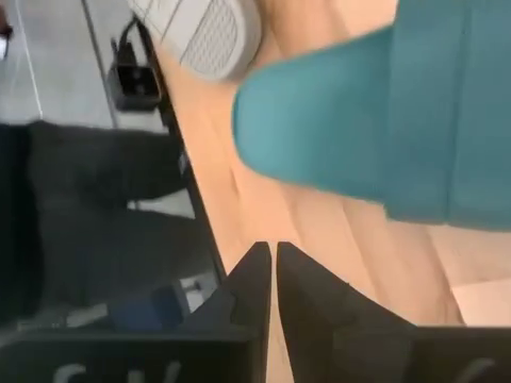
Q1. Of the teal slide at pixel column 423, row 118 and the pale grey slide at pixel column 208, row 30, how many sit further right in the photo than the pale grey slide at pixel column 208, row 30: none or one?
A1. one

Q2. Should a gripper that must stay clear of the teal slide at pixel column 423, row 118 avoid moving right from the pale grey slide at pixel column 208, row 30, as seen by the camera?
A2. yes

